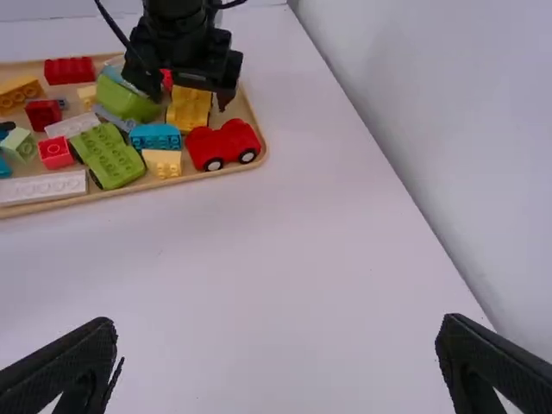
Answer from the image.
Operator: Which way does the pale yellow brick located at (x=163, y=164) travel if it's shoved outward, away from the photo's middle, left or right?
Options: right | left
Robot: left
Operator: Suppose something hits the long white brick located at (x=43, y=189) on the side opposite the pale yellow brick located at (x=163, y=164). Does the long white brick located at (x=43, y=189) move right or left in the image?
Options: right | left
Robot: right
